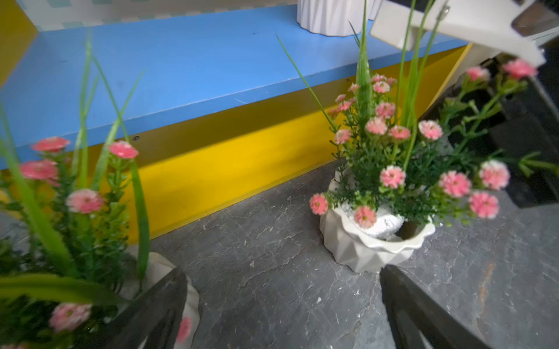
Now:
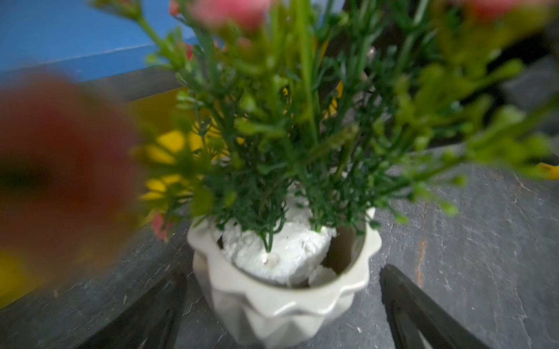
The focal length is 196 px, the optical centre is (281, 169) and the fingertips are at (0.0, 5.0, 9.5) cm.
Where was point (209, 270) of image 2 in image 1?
[342, 222]
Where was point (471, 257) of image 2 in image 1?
[543, 291]
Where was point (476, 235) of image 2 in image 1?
[554, 272]
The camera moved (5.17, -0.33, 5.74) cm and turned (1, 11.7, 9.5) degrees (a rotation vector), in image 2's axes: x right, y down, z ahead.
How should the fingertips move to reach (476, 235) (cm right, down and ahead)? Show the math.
Match in image 1: (554, 272)
Lens distortion: small, but non-square pixels can throw off triangulation
Depth by eye ≈ 21.6 cm
Right of the camera ≈ 21.5 cm
Down from the camera ≈ 6.9 cm
Offset = (right, down, depth) − fingertips = (21.5, 6.9, 21.6) − (0.0, 5.0, 9.5) = (21.5, 1.9, 12.1) cm
Would closing now pinch that exact spot? no
